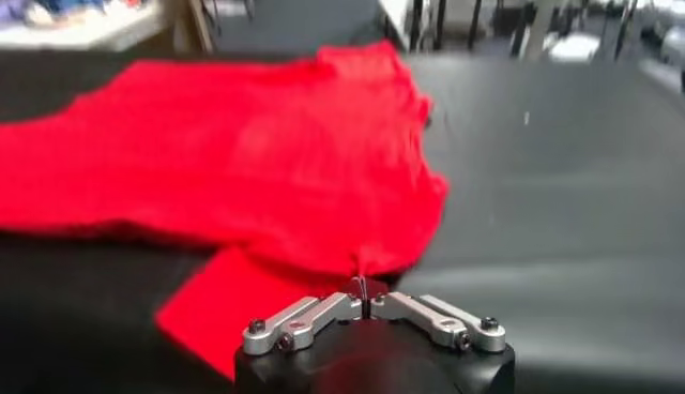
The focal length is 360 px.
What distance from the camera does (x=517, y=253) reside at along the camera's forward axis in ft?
0.950

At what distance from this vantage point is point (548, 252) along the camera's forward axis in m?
0.289

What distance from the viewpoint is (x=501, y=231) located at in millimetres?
308

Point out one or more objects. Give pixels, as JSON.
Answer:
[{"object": "shirt", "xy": [214, 150]}]
